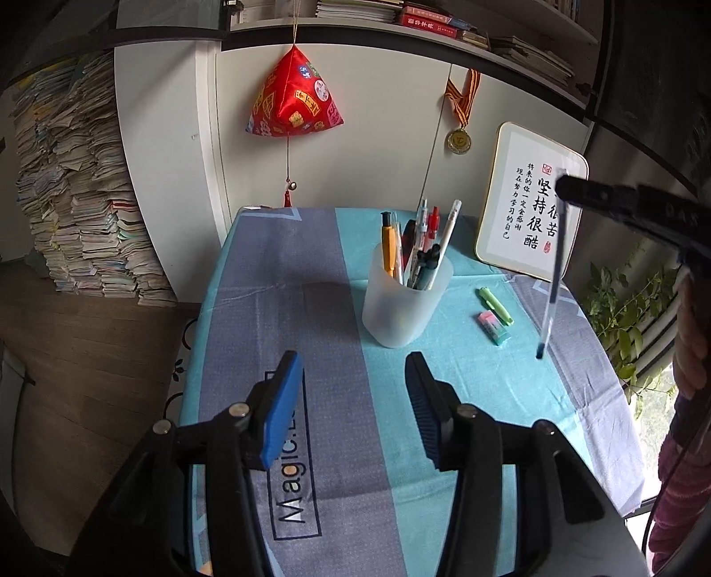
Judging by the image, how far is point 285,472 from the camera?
185 mm

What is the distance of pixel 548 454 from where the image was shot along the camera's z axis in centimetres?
4.9

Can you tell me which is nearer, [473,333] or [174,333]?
[473,333]

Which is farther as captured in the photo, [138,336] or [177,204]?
[138,336]

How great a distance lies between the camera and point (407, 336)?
28.0cm

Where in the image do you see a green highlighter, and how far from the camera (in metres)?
[496, 304], 0.338 metres

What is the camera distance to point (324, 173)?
62.9 centimetres

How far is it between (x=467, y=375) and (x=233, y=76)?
0.697 meters

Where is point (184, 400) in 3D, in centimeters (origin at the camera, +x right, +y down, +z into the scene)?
(-16.9, 10.8, 21.1)

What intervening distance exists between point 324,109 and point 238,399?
0.504 m

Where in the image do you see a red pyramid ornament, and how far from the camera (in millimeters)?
[293,102], 369 millimeters

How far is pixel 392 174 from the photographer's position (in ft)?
2.128

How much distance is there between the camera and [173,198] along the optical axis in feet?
1.789

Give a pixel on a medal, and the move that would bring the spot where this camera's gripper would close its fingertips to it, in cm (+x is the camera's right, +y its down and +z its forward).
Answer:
(457, 140), offset (25.0, -40.8, 44.1)

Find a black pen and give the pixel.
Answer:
(426, 266)

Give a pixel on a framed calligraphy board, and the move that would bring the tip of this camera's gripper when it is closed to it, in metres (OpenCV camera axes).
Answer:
[531,218], offset (0.287, -0.153, 0.242)

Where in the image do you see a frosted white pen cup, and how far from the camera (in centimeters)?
(407, 299), 23.0 centimeters

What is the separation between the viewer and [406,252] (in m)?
0.269

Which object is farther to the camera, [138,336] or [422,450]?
[138,336]

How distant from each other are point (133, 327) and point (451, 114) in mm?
1271

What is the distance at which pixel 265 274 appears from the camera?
341 millimetres

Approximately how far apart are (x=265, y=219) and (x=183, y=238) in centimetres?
39.3

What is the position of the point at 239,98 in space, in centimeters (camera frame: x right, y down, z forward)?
(-26.2, -42.7, 45.4)
